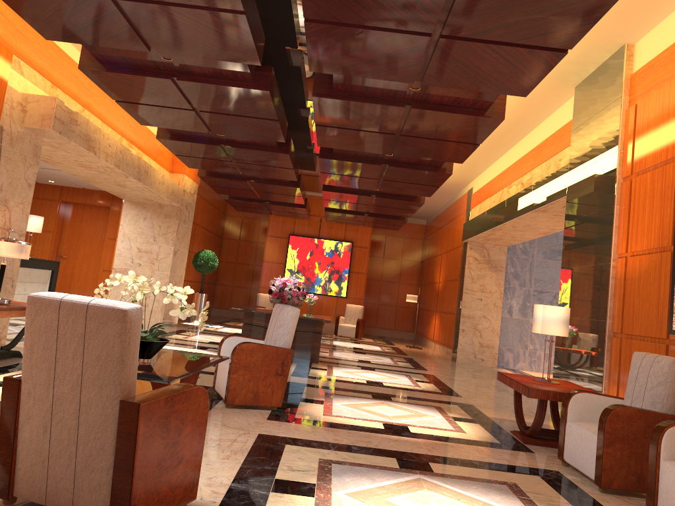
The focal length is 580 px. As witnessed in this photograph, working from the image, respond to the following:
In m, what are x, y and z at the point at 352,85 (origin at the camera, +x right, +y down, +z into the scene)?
(0.16, -1.55, 6.32)

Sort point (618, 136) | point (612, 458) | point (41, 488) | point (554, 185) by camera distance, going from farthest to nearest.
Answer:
point (554, 185)
point (618, 136)
point (612, 458)
point (41, 488)

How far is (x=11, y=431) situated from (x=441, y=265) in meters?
14.1

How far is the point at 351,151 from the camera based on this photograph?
29.9ft

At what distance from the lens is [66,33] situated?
18.4ft

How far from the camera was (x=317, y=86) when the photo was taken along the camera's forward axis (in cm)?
654

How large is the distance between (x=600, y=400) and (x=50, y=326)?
403cm

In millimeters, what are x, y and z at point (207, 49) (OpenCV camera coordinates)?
(-1243, -1718, 5575)

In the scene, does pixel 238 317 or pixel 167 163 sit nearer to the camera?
pixel 167 163

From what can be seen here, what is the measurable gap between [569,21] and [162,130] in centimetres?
688

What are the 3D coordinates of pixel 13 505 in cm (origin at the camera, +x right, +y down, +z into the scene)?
(-145, 123, 262)

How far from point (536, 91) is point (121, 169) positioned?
6.58 m

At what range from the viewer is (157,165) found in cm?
1254

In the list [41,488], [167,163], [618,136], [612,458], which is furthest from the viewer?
[167,163]

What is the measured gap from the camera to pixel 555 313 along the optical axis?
220 inches

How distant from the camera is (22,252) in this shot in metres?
6.07

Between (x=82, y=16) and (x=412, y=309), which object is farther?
(x=412, y=309)

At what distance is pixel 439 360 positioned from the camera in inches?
511

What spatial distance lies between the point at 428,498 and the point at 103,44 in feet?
16.4

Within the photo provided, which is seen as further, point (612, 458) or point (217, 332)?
point (217, 332)

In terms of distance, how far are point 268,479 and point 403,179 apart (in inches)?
290

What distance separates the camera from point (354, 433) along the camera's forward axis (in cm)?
484

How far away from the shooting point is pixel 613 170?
6.21 m
